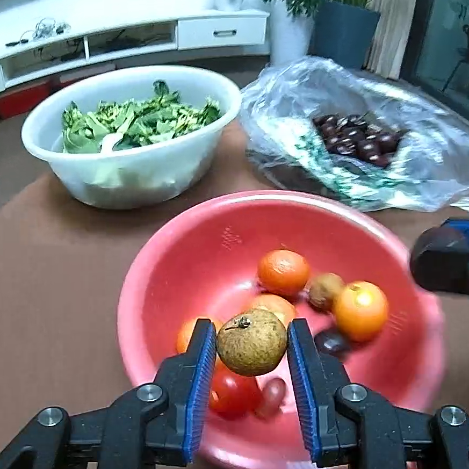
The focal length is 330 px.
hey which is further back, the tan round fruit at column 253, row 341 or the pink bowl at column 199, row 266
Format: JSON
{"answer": "pink bowl"}
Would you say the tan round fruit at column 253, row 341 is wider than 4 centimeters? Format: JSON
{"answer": false}
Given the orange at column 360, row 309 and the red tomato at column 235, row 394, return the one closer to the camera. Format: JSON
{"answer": "red tomato"}
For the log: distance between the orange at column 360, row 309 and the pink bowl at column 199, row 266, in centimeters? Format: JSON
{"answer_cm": 11}
